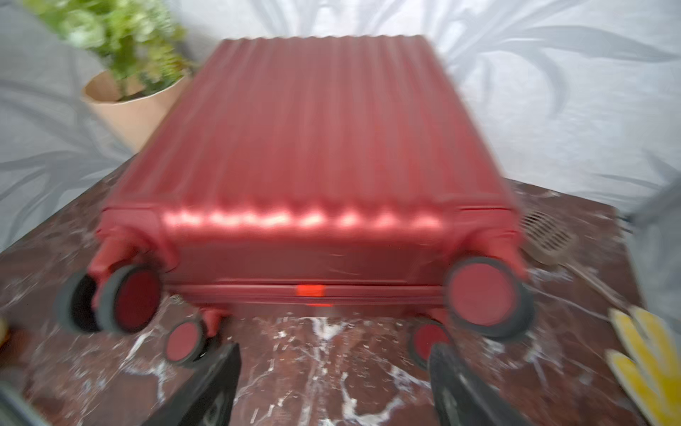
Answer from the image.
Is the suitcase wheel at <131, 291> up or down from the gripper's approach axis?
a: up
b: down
b: down
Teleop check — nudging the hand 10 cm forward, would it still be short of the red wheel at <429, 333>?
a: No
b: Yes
b: Yes
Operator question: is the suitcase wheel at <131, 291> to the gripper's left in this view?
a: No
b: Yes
b: Yes
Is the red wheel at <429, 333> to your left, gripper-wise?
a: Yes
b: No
b: No
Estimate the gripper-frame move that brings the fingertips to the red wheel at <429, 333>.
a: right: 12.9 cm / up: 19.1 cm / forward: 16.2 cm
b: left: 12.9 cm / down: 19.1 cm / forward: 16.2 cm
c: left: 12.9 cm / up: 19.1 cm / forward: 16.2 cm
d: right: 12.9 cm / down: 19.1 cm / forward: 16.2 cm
d: right: 12.9 cm / down: 19.1 cm / forward: 16.2 cm
